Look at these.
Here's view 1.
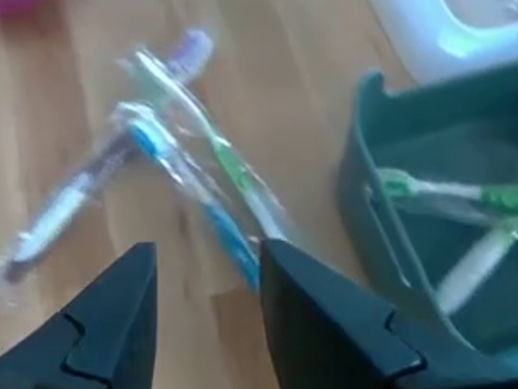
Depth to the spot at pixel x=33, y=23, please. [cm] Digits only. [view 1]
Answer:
34
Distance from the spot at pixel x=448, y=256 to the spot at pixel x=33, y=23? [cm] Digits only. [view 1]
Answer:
28
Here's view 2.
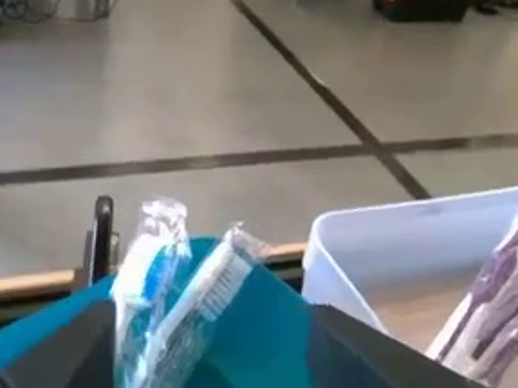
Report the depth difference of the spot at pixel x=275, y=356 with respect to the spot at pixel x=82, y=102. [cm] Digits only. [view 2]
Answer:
-194
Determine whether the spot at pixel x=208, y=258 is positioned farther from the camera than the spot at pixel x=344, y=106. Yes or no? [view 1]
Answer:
No.
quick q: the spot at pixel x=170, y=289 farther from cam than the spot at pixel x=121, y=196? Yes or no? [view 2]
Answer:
No.
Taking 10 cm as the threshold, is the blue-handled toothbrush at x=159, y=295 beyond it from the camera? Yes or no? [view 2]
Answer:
Yes.
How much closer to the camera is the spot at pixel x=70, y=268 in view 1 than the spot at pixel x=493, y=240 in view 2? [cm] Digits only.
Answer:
6
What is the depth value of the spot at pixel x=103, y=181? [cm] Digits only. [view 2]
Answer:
180
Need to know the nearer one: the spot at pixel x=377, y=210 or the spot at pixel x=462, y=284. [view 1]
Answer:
spot at pixel x=377, y=210
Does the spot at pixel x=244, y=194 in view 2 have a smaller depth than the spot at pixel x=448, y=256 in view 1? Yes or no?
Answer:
No.
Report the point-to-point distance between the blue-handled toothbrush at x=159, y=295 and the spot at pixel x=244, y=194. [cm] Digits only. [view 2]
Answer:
169
